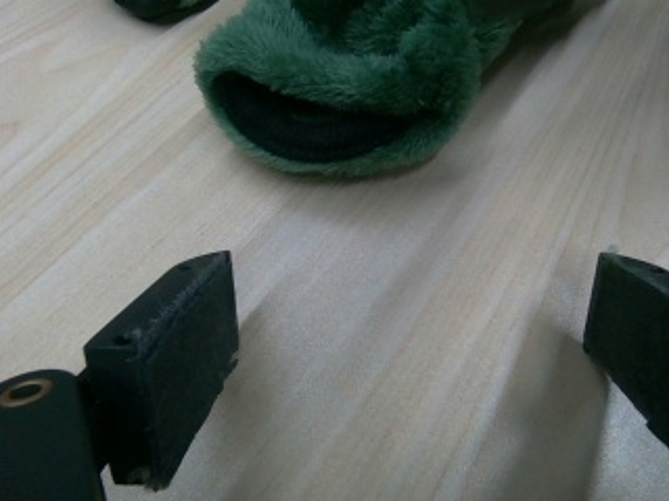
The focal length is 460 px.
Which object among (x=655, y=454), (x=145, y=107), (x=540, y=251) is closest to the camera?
(x=655, y=454)

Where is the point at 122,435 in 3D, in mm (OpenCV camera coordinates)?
(-26, 23, 59)

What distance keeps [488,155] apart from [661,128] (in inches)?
2.15

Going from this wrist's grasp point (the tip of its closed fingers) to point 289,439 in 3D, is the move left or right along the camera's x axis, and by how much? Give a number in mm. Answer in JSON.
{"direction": "left", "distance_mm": 28}

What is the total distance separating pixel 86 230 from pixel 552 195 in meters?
0.124

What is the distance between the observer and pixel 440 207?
11.9 centimetres

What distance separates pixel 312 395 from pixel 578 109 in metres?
0.114

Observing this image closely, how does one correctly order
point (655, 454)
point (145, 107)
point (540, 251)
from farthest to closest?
point (145, 107)
point (540, 251)
point (655, 454)

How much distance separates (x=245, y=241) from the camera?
11.9cm

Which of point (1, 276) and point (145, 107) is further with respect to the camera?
point (145, 107)

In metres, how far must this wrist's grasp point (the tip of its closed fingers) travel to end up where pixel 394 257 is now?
0.007

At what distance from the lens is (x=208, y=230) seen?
0.396ft

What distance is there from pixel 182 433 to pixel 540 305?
81 millimetres

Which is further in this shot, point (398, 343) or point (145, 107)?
point (145, 107)

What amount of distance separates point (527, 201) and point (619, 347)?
0.051m

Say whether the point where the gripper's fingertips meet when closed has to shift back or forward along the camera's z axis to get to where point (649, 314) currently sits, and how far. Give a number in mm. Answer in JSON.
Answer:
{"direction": "back", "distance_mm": 44}

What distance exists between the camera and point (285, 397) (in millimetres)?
99

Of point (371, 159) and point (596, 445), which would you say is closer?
point (596, 445)

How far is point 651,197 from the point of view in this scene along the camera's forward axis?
11.6cm

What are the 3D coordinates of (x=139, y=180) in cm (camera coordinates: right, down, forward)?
(-5.4, -1.9, 13.0)

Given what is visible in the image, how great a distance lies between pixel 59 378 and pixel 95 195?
8.7cm

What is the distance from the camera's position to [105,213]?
12.5 cm

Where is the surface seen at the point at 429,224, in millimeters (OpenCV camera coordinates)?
(25, -7, 117)

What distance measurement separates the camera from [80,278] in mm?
117

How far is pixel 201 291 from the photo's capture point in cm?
7.5

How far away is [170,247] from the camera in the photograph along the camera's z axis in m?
0.119

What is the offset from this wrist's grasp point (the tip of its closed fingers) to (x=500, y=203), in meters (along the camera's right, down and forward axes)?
(0.025, -0.020, 0.006)
